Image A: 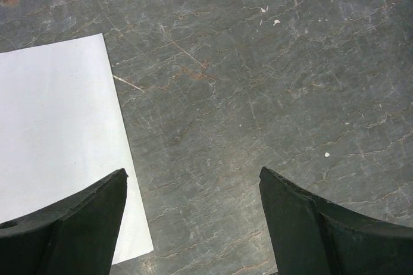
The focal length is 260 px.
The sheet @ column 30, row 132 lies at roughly 32.9 centimetres from the camera.
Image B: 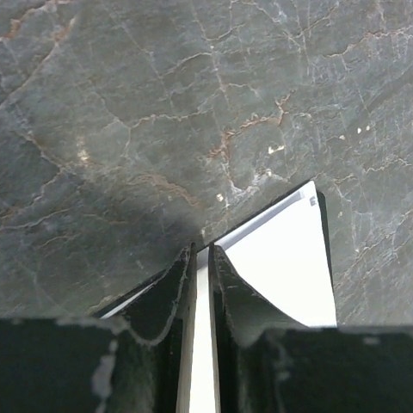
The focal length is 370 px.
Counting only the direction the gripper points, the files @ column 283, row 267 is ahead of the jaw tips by 1.5 centimetres.
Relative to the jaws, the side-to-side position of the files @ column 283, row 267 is 4.0 centimetres right.
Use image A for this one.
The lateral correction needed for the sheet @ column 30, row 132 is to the left.
